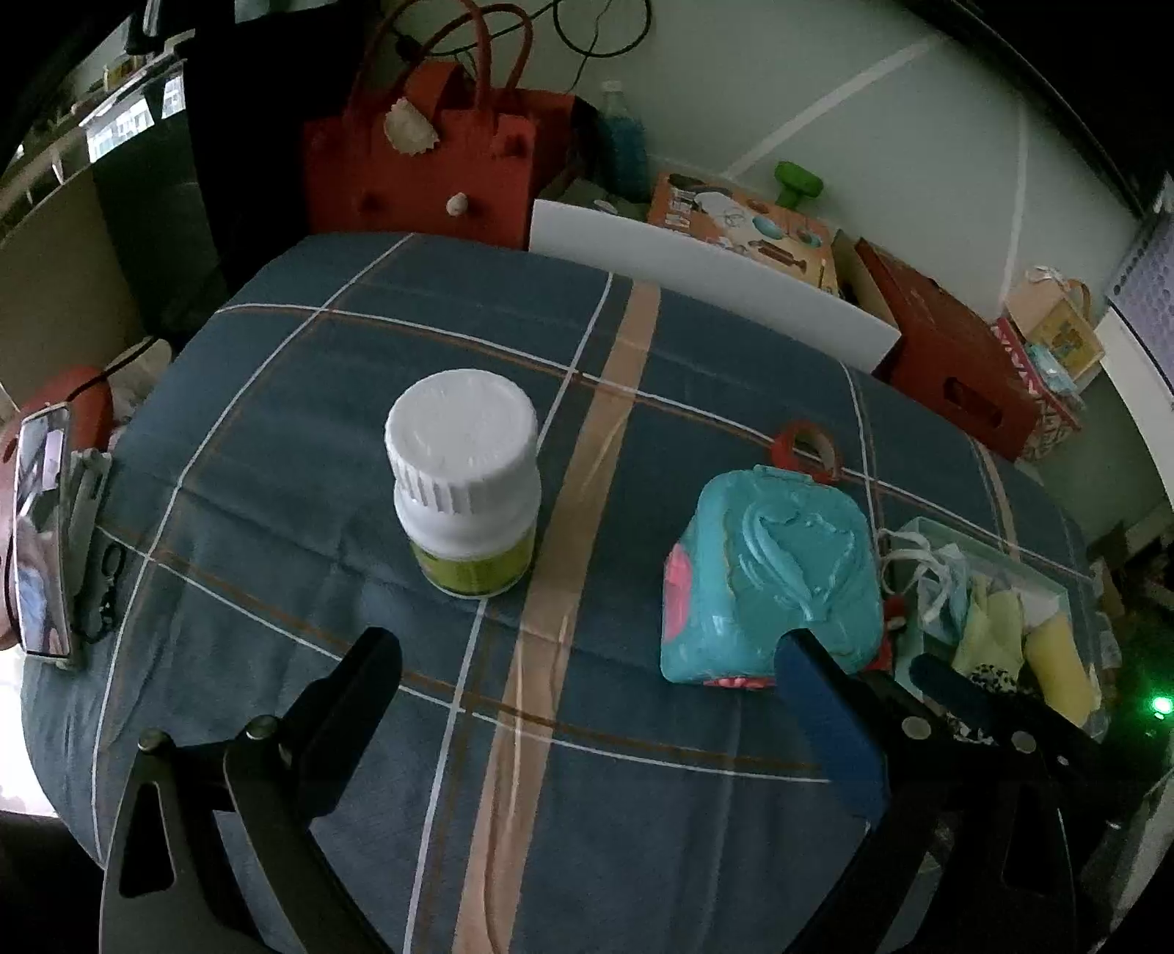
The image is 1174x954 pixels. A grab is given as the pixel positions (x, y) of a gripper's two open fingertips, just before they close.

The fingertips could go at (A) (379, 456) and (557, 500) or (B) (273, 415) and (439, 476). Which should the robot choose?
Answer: A

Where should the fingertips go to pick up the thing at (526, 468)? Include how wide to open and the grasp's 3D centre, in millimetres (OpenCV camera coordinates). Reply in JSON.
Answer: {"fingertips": [[371, 489], [559, 472]], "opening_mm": 72, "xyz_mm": [-44, -9, 162]}

